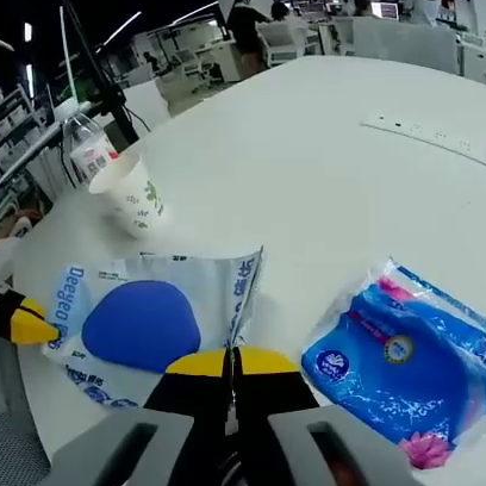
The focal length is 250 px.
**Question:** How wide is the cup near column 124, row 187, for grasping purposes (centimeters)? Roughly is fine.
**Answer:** About 5 centimeters.

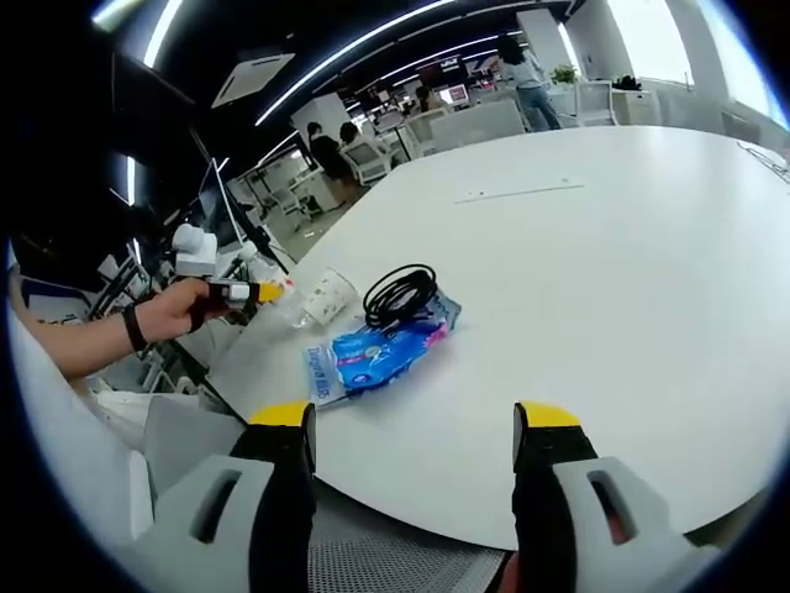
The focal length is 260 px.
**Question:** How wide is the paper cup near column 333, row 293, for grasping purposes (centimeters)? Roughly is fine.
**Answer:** About 5 centimeters.

